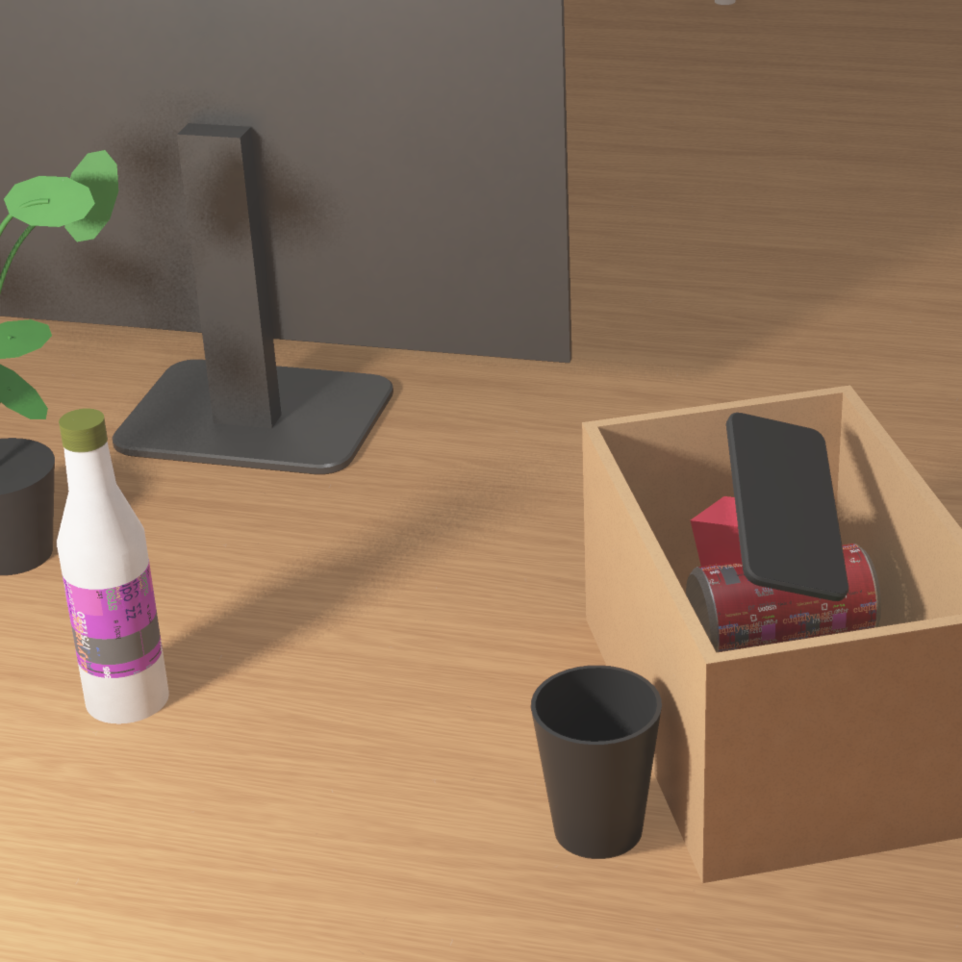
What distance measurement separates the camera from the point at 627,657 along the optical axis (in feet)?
4.624

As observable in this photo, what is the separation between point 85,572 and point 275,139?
1.505ft

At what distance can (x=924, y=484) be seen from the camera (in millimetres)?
1358

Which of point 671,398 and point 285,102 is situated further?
point 671,398

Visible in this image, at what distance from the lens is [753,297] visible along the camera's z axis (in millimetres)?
1995

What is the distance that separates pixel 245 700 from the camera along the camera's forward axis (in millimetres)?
1468

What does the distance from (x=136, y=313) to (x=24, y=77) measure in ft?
0.736

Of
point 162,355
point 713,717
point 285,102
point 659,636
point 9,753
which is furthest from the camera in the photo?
point 162,355

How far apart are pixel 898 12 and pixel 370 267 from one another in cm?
126.7

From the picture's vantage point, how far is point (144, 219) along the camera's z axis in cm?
174.6

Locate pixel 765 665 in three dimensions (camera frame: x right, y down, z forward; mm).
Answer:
(168, 109, 1206)

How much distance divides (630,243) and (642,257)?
0.117 feet

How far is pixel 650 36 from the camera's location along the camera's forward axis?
8.771 ft

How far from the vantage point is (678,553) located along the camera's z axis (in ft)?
4.964

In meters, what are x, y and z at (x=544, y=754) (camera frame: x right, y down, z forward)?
(0.040, 0.171, 1.276)

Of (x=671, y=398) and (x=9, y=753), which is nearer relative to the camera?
(x=9, y=753)

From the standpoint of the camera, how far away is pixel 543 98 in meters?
1.597
